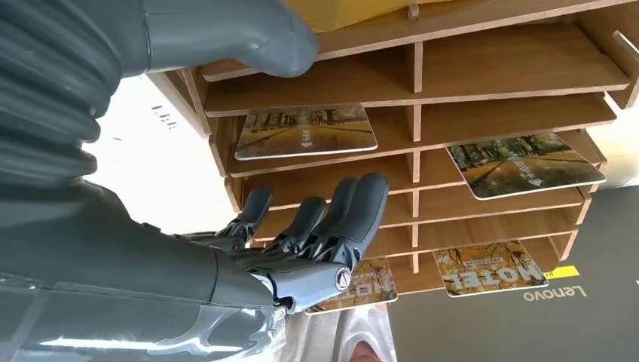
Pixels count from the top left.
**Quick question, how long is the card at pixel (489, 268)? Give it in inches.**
Around 2.1 inches, longest side.

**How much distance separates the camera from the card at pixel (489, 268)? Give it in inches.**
Around 7.4 inches.

